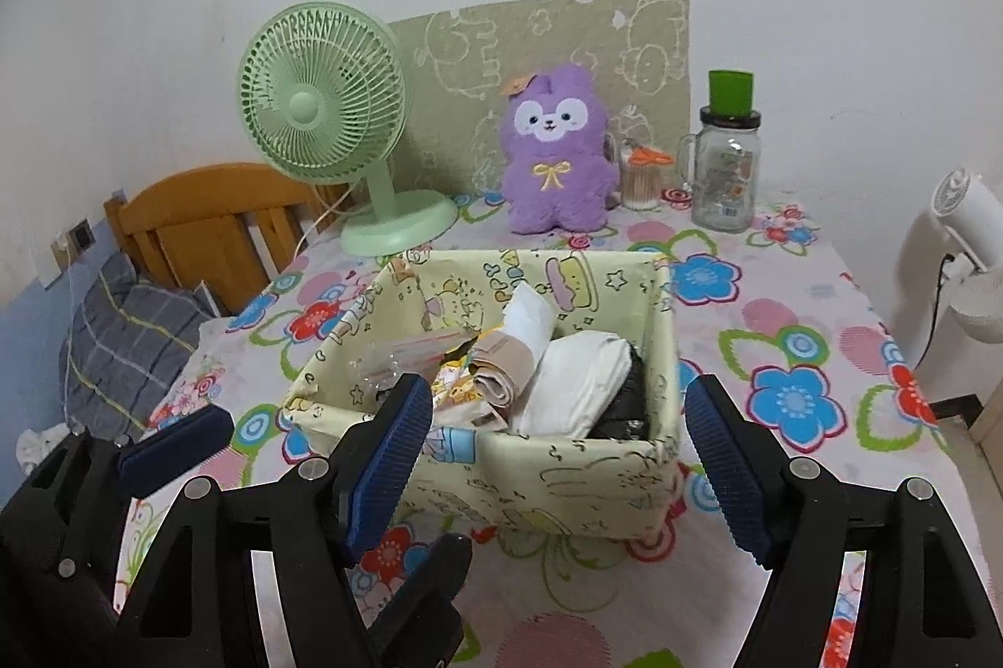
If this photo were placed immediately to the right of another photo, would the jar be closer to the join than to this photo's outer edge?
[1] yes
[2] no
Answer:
[2]
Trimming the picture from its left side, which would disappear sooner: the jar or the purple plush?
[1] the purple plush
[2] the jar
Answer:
[1]
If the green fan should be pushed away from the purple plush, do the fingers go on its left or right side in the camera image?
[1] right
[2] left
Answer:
[1]
